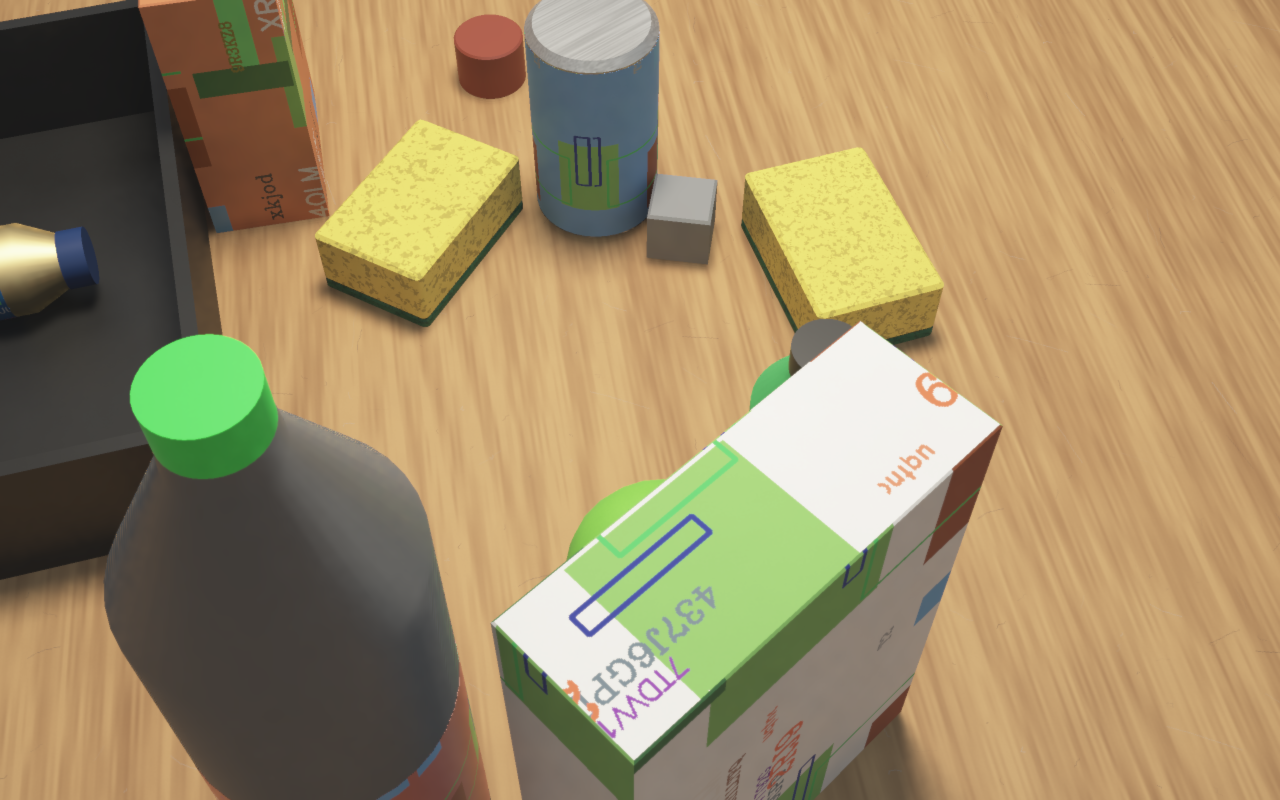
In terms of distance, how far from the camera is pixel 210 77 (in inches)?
27.26

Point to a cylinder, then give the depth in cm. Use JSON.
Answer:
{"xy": [490, 56], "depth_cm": 81.4}

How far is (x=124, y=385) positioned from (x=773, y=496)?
16.27 inches

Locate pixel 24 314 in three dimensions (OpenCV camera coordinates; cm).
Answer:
(-31.2, -4.3, 72.4)

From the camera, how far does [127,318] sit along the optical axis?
0.74 m

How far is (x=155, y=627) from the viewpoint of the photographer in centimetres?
36.0

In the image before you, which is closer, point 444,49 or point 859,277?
point 859,277

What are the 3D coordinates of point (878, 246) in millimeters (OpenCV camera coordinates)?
(119, -77, 717)

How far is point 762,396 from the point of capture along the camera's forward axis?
0.59m

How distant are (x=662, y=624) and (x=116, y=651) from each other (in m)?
0.33

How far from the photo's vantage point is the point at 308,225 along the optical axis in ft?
2.56

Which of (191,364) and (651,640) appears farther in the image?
(651,640)

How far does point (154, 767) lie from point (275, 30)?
13.39 inches

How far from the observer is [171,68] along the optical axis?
0.68 m

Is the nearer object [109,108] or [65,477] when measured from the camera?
[65,477]

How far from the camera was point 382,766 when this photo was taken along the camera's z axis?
0.42m

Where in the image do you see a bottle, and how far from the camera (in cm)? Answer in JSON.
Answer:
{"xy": [284, 597], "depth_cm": 35.2}

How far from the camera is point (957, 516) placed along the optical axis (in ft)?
1.54

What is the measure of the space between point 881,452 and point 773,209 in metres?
0.32
